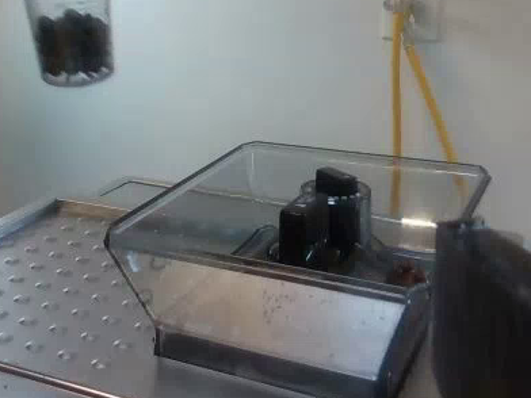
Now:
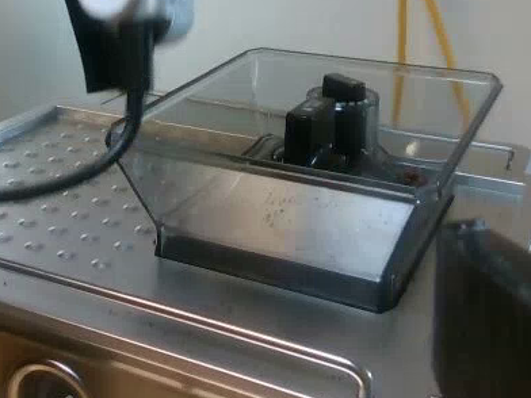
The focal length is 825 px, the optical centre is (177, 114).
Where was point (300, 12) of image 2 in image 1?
[297, 95]
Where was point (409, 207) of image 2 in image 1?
[401, 307]
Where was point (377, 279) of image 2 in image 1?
[373, 378]
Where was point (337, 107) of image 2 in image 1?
[330, 202]
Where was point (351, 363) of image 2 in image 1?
out of view
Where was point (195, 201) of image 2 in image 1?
[193, 298]
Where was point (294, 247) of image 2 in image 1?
[291, 345]
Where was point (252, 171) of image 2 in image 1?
[247, 271]
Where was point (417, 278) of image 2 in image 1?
[415, 374]
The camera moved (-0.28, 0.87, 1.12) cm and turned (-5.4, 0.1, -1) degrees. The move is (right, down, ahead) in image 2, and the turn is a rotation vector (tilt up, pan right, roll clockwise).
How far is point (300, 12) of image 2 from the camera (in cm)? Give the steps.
Same point in image 1: (297, 95)
Lens distortion: small
Without the rotation = (297, 95) rotated by (5.4, -0.1, 1) degrees = (297, 19)
Disparity in y = 19 - 12 = 7 px, too small to triangulate
Estimated depth ~ 123.4 cm
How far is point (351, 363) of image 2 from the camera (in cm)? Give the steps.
Same point in image 1: out of view, so can't triangulate
Estimated depth ~ 26.2 cm
